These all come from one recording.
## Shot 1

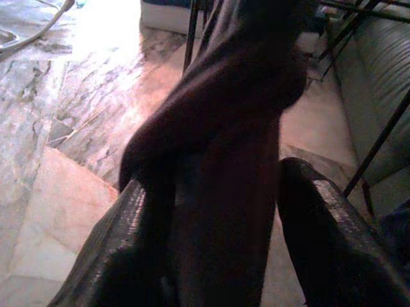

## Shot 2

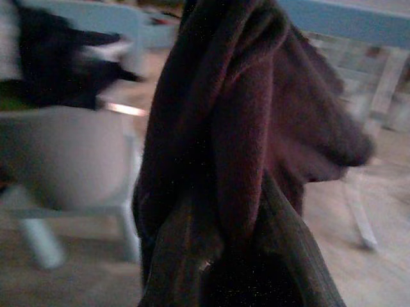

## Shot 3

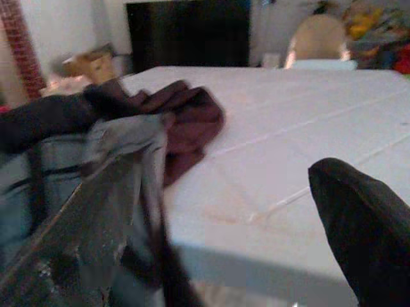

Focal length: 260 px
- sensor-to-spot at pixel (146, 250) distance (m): 0.176
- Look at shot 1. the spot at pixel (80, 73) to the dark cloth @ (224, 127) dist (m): 1.174
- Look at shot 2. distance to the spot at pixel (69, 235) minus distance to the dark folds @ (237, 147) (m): 0.821
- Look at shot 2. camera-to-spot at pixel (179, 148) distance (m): 0.074
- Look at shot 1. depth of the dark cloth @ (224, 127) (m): 0.067
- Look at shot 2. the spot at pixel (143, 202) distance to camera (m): 0.082
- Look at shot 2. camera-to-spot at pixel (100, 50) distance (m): 0.430
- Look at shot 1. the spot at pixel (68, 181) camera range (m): 0.814
